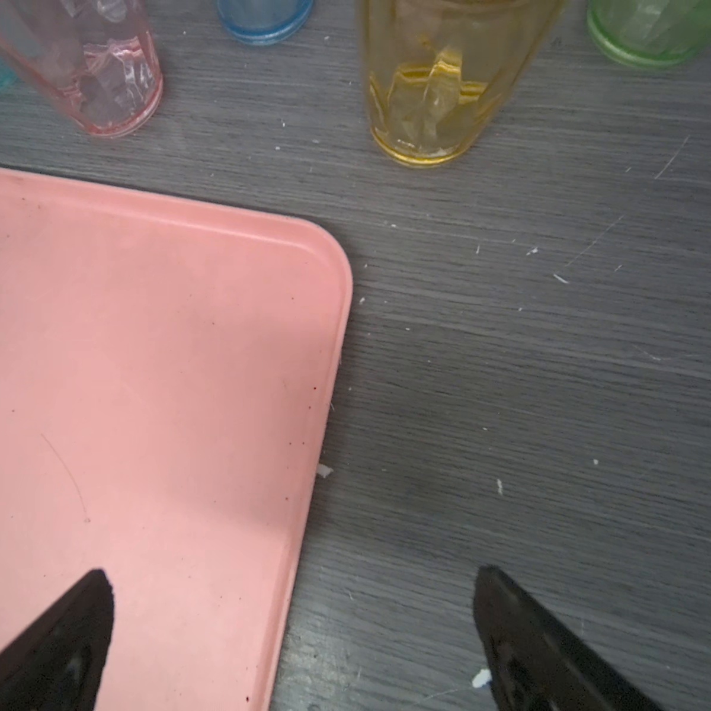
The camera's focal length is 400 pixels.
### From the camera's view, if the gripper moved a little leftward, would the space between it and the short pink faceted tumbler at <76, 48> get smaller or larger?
smaller

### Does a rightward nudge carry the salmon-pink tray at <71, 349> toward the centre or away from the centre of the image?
toward the centre

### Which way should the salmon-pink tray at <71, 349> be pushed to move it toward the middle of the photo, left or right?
right

